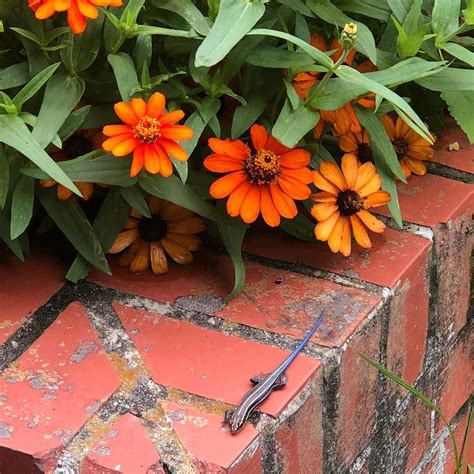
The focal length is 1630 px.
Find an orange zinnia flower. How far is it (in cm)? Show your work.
Pixel: (259, 177)
Edge pixels: (207, 157), (309, 195)
Apparent size = √((309 - 207)² + (195 - 157)²) = 109 px
Physical size ≈ 6.7 cm
Depth = focal length × physical size / apparent size = 1630 × 6.7 / 109 = 100.2 cm
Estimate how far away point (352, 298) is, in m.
1.01
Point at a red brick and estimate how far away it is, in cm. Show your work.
Pixel: (258, 297)
Edge pixels: (96, 273), (366, 315)
Apparent size = √((366 - 96)² + (315 - 273)²) = 273 px
Physical size ≈ 17.0 cm
Depth = focal length × physical size / apparent size = 1630 × 17.0 / 273 = 101.5 cm
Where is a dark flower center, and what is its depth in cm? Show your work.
Pixel: (262, 167)
Edge pixels: (249, 177), (278, 156)
Apparent size = √((278 - 249)² + (177 - 156)²) = 36 px
Physical size ≈ 2.2 cm
Depth = focal length × physical size / apparent size = 1630 × 2.2 / 36 = 99.6 cm
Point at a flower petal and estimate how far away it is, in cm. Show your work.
Pixel: (269, 208)
Edge pixels: (262, 186), (274, 226)
Apparent size = √((274 - 262)² + (226 - 186)²) = 42 px
Physical size ≈ 2.6 cm
Depth = focal length × physical size / apparent size = 1630 × 2.6 / 42 = 100.9 cm
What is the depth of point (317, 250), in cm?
106.2
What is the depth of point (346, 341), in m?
0.98
